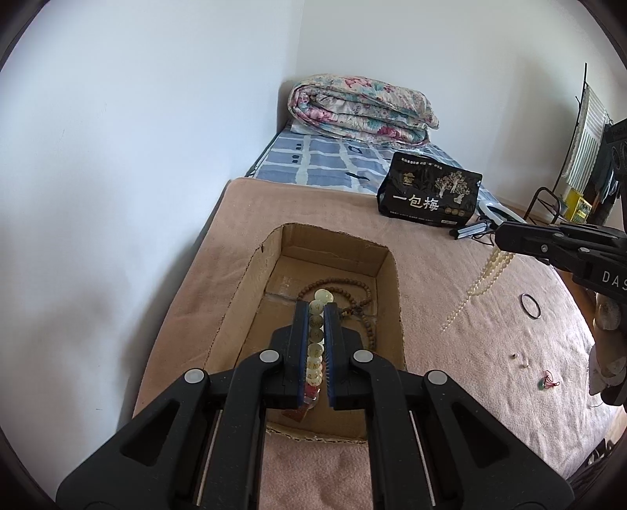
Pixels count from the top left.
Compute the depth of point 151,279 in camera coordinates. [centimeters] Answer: 26.2
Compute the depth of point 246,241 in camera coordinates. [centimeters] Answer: 40.1
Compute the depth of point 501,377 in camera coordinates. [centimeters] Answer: 23.5
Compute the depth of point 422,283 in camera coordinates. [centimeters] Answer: 37.4
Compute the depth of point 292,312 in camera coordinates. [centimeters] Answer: 29.9
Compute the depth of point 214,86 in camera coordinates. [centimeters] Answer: 33.3
